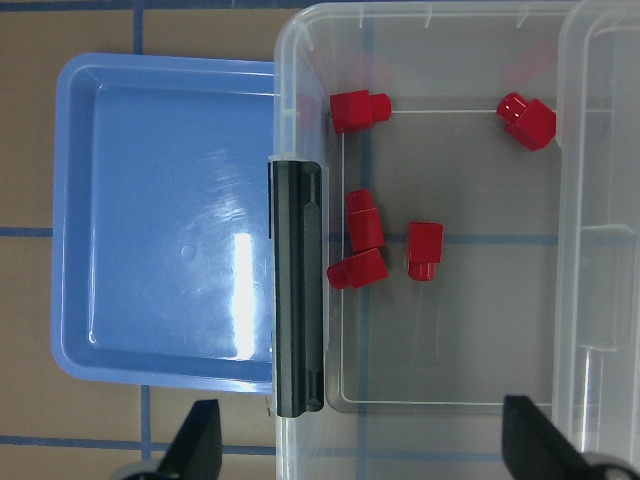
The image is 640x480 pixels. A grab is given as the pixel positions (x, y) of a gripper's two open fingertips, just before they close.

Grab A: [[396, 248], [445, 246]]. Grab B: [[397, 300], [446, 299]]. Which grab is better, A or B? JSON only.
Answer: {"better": "A", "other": "misses"}

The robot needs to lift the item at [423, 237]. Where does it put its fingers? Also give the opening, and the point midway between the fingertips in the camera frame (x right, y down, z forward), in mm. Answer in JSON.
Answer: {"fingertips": [[394, 249], [446, 251]], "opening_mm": 52, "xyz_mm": [100, 9, 474]}

